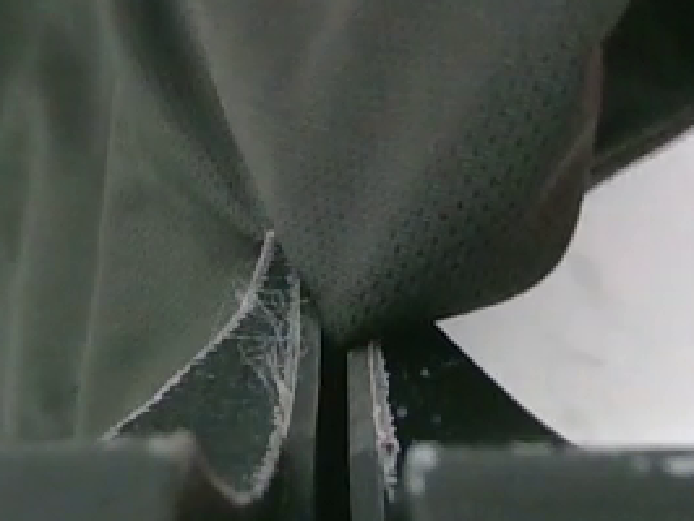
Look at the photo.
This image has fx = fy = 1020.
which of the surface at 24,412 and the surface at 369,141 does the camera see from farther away The surface at 24,412.
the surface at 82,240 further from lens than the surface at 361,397 Yes.
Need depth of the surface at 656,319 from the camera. 22.0 cm.
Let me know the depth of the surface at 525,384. 23.2 cm.
